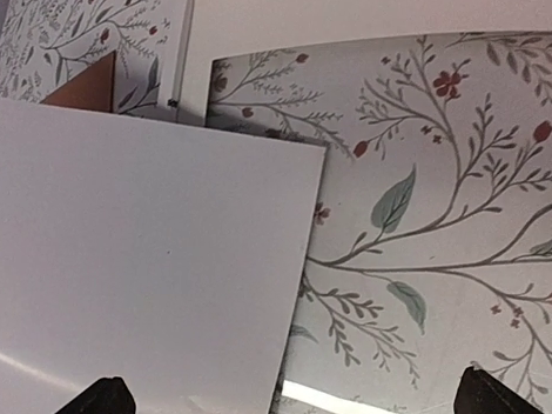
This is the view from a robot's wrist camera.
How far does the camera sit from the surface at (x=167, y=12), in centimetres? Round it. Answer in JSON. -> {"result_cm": 27}
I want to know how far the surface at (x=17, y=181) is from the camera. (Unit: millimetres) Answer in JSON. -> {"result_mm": 206}
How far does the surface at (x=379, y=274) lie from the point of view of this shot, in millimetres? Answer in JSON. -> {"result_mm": 179}
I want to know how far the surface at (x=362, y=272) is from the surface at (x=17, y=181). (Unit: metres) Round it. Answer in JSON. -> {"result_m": 0.20}
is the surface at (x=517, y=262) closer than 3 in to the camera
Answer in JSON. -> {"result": false}
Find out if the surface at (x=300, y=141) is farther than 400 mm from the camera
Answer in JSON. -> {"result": false}
